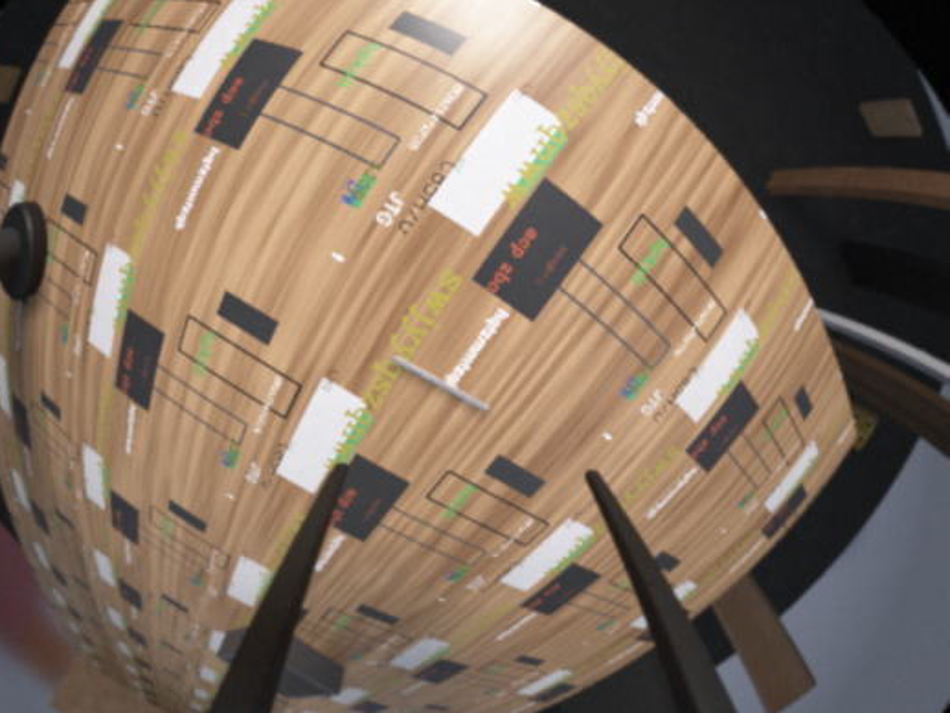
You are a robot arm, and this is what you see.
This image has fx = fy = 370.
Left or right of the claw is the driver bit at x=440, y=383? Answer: left
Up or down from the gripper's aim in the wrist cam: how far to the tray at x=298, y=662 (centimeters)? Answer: down by 32.0 centimetres
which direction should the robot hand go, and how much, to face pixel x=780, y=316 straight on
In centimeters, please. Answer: right by 24.2 centimetres / up by 4.8 centimetres
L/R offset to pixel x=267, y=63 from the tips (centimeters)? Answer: left by 11.0 centimetres
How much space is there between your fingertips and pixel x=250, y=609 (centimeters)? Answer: ~35.2 centimetres
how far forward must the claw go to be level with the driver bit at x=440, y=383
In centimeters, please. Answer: ~9.9 centimetres
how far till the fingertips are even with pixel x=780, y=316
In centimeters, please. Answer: ~10.7 centimetres
